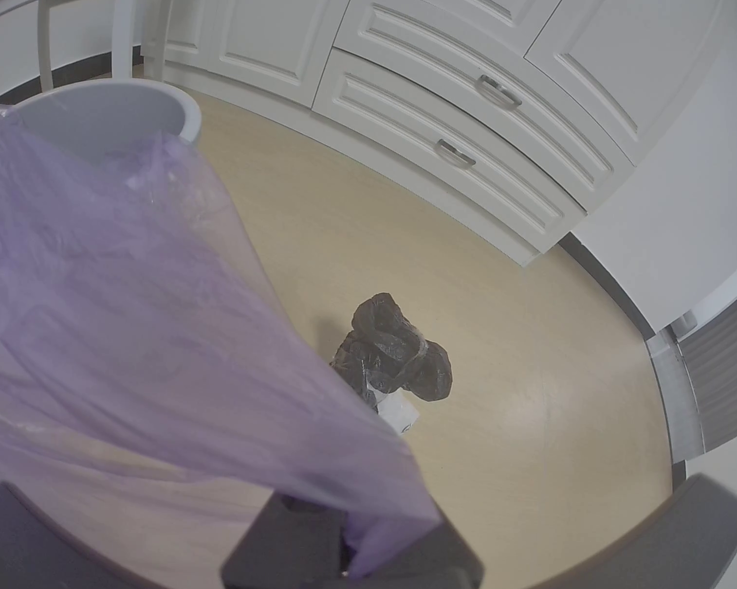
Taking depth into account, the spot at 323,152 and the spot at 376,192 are 0.20 meters apart.
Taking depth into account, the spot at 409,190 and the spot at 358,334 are 0.59 meters apart.
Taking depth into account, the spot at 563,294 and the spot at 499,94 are 0.73 meters apart.
